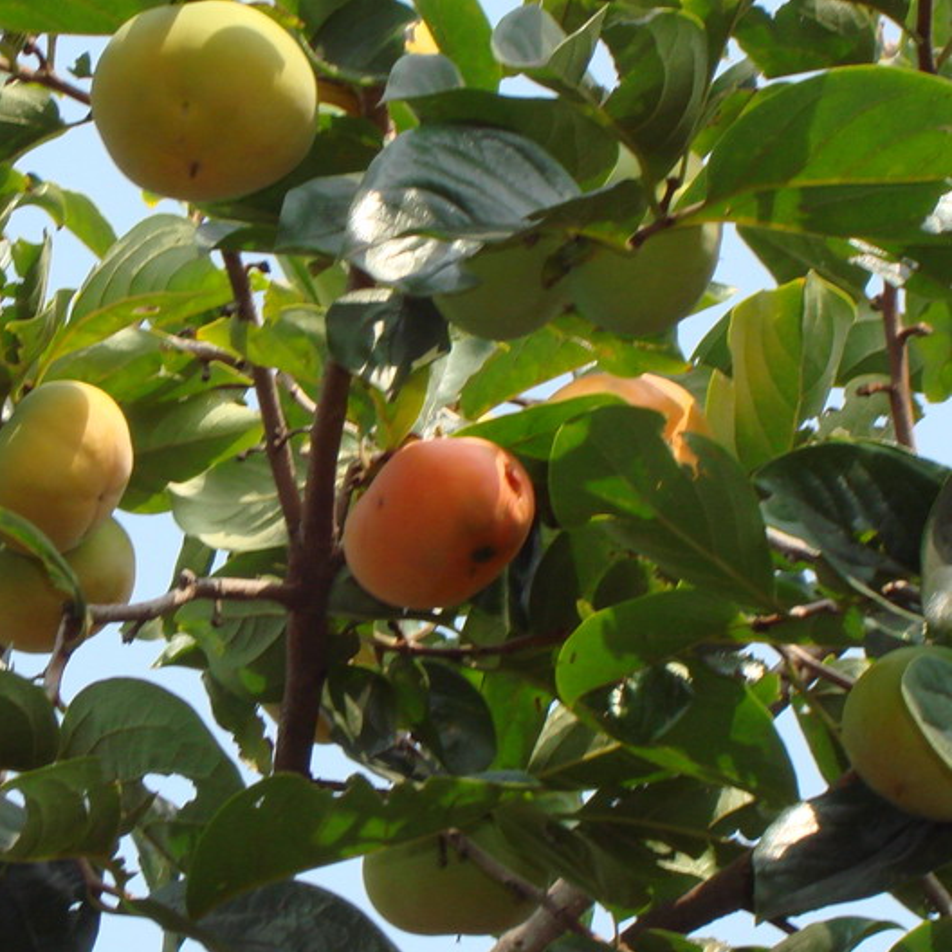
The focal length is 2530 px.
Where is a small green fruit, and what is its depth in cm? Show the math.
Pixel: (442, 887)
Edges: (363, 873), (536, 906)
Size in the image = √((536 − 363)² + (906 − 873)²) = 176 px
True size ≈ 6.8 cm
Distance = focal length × true size / size in the image = 2530 × 6.8 / 176 = 97.8 cm
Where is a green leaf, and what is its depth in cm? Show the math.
Pixel: (320, 828)
Edges: (193, 860), (525, 781)
Size in the image = √((525 − 193)² + (860 − 781)²) = 341 px
True size ≈ 10.3 cm
Distance = focal length × true size / size in the image = 2530 × 10.3 / 341 = 76.4 cm
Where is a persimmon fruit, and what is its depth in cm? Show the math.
Pixel: (204, 100)
Edges: (91, 91), (314, 109)
Size in the image = √((314 − 91)² + (109 − 91)²) = 224 px
True size ≈ 7.0 cm
Distance = focal length × true size / size in the image = 2530 × 7.0 / 224 = 79.1 cm
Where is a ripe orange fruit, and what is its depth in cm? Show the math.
Pixel: (439, 521)
Edges: (356, 577), (521, 466)
Size in the image = √((521 − 356)² + (577 − 466)²) = 199 px
True size ≈ 6.7 cm
Distance = focal length × true size / size in the image = 2530 × 6.7 / 199 = 85.2 cm
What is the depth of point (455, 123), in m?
0.761
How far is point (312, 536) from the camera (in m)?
0.899
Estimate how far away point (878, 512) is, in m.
0.823
